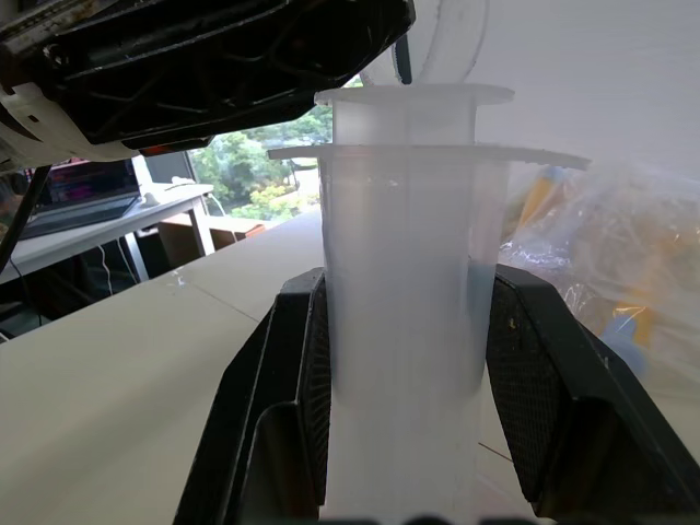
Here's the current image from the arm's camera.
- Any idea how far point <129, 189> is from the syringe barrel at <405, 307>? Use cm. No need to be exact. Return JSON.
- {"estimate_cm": 107}
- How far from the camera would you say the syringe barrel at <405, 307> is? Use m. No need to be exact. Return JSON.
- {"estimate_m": 0.08}
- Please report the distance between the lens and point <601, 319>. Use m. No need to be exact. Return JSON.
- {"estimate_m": 0.31}
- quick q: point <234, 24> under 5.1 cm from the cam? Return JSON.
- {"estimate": false}
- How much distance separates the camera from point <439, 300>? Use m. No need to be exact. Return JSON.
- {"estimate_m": 0.08}
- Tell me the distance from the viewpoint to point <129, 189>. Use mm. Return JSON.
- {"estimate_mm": 1008}
